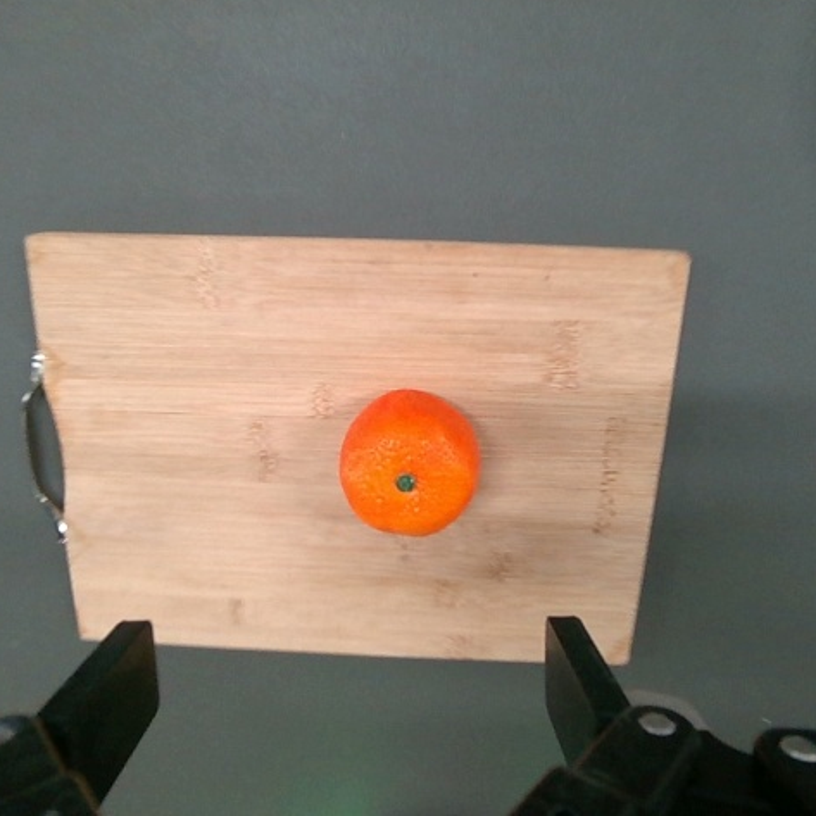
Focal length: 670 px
### Can I get the width of the wooden cutting board in cm? Answer in JSON.
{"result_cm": 32.8}

### Please compute the straight-line distance between the orange at [411, 461] and the wooden cutting board at [214, 363]. [cm] Answer in JSON.
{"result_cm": 12.3}

### How wide do my fingers need to spread to hold the orange in cm? Answer in JSON.
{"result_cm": 6.5}

### distance camera the wooden cutting board
[cm] Answer in JSON.
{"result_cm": 35.1}

### what is distance of the orange to the camera
[cm] Answer in JSON.
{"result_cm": 30.3}

